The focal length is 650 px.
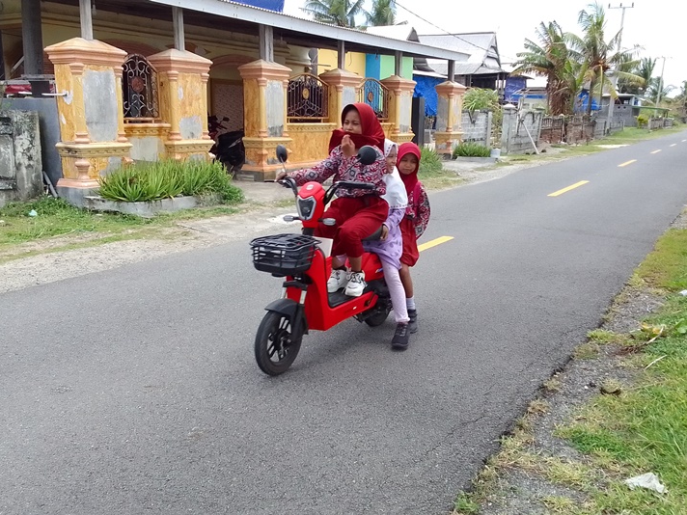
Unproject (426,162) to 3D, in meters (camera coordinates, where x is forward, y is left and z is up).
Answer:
(17.45, -2.24, 2.55)

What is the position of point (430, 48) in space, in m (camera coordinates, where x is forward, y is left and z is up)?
(19.04, -2.56, 6.13)

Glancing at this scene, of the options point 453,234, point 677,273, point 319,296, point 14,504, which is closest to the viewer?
point 14,504

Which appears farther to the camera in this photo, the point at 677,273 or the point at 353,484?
the point at 677,273

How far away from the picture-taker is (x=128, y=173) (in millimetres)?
9940

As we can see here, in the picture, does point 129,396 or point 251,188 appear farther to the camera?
point 251,188

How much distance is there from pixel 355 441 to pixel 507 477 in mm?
776

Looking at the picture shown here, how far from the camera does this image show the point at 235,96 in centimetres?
1759

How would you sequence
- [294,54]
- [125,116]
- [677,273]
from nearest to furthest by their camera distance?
[677,273] → [125,116] → [294,54]

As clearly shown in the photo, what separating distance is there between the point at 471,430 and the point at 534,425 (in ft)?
1.18

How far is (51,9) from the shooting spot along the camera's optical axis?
1262cm

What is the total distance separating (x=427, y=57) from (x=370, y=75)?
26.0 feet

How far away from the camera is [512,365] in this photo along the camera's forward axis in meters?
4.39

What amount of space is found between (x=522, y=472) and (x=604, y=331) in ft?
7.71

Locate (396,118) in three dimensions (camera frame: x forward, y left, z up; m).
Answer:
(18.23, -1.48, 3.91)

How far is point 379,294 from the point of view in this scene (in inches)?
190

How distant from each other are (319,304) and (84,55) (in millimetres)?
7352

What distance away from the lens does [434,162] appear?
17.6 m

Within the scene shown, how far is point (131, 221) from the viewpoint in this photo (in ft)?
30.8

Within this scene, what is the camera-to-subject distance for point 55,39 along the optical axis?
12.9 meters

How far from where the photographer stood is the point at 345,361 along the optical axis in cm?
442

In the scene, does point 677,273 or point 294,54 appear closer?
point 677,273

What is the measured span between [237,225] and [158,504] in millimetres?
7012
